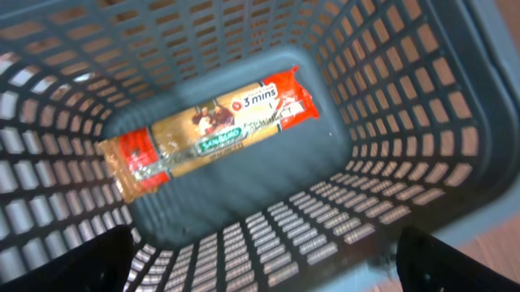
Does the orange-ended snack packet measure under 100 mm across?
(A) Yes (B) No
A
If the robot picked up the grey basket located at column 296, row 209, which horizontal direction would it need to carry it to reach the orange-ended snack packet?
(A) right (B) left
B
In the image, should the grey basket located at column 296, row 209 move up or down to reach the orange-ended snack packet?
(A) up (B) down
A
